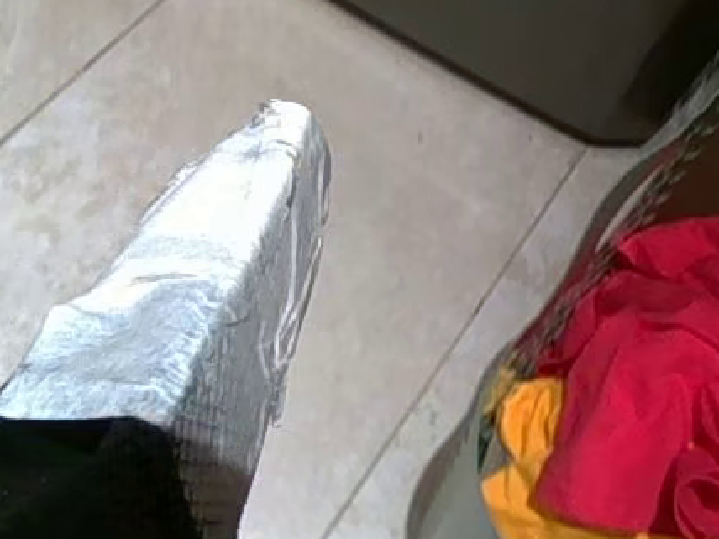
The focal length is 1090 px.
deeper of point (78, 9) and point (704, 227)	Point (78, 9).
deeper object, point (163, 54) vs point (617, 528)	Point (163, 54).
shallower of point (689, 237) and point (509, 140)	Point (689, 237).
point (602, 59)–point (617, 528) distance	33.9 cm.
point (602, 59) observed depth	78.6 cm.
point (509, 140) to point (163, 54) straight line	26.5 cm.
point (704, 227)–point (689, 237) distance	1.3 cm.
